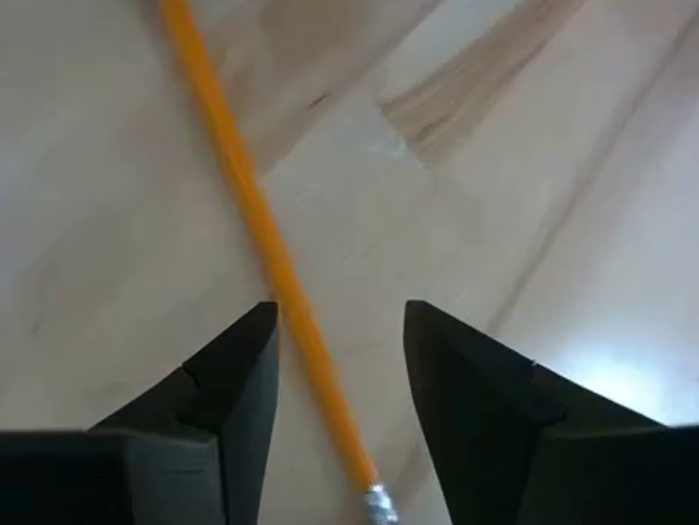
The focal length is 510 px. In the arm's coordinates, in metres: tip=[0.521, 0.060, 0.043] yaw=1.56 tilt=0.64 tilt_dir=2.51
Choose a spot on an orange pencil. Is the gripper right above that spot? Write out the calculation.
Orange pencil: pixel (252, 214)
Spot straight below the gripper: (273, 328)
Gap right in the image ≈ -0.007 m
Gap up in the image ≈ 0.035 m
Image right, in the arm's axes = (cos(yaw), sin(yaw)) = (cos(1.56), sin(1.56)) = (0.011, 1.000)
Image up, in the arm's axes = (-sin(yaw), cos(yaw)) = (-1.000, 0.011)
Move = gap right × image right + gap up × image up = -0.007 × (0.011, 1.000) + 0.035 × (-1.000, 0.011) = (-0.035, -0.007) m
Target = tip + move = (0.521, 0.060) + (-0.035, -0.007) = (0.486, 0.053) m
Distance to move = √((-0.035)² + (-0.007)²) = 0.036 m
Lined up (within 0.02 m)? 0.036 ≥ 0.02, so no
